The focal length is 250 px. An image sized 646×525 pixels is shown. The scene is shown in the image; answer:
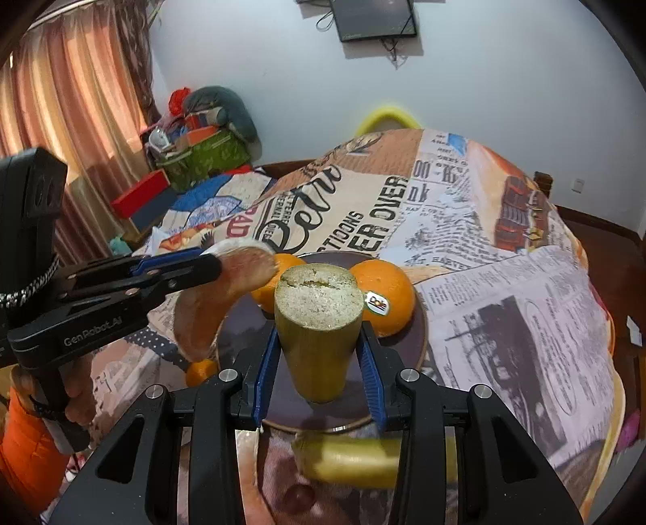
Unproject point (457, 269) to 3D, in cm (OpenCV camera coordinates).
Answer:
(15.5, 0.2, 24.2)

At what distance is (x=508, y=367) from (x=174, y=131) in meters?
1.996

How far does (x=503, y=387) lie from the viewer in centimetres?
14.4

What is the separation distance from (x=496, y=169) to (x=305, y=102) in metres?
1.245

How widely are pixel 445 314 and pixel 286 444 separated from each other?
0.177 meters

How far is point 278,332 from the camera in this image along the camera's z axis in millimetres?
106

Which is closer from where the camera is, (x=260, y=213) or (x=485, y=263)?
(x=485, y=263)

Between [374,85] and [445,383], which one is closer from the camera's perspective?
[445,383]

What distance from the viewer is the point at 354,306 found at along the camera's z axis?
97mm

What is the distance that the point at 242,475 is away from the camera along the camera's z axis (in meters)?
0.122

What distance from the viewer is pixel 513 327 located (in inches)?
7.06

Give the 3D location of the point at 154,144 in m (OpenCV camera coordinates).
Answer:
(-1.183, -0.901, 1.382)

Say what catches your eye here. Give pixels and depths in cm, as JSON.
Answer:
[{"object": "plate", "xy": [418, 335], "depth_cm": 19.2}, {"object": "yellow stalk", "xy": [317, 327], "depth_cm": 8.9}]

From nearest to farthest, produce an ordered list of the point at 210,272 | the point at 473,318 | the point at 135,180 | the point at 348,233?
1. the point at 210,272
2. the point at 473,318
3. the point at 348,233
4. the point at 135,180

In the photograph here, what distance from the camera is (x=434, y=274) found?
0.243 meters

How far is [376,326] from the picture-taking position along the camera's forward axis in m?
0.184

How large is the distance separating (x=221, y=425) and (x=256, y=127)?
1784 mm

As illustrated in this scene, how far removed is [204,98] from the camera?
4.070 feet
